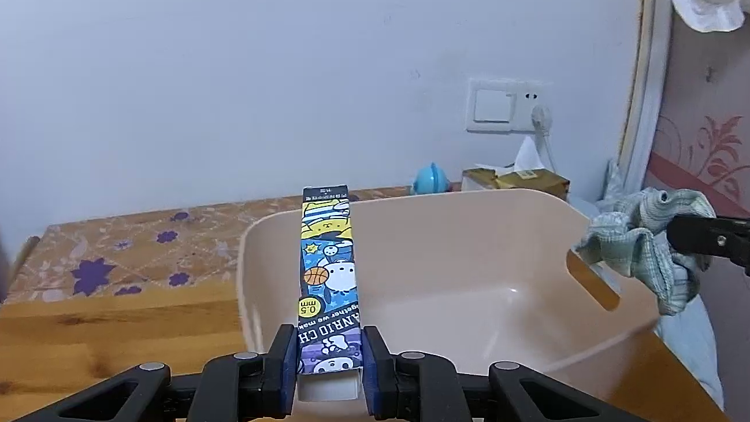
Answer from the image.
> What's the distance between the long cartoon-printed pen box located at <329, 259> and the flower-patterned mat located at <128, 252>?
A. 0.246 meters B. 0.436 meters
B
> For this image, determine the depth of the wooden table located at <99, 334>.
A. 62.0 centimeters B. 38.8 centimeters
B
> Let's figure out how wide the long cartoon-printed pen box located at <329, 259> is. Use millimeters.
21 millimeters
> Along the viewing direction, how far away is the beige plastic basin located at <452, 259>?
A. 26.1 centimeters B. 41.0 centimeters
B
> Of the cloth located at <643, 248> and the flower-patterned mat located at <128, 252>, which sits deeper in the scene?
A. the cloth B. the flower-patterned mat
B
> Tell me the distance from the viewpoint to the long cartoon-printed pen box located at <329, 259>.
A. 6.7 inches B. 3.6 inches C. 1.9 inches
A
